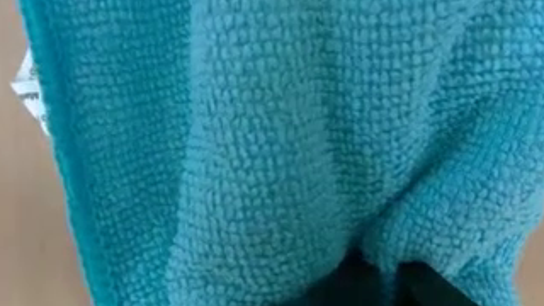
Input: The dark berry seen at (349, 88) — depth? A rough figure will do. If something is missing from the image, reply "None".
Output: None
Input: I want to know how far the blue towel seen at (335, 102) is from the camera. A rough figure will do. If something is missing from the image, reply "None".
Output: 9 centimeters
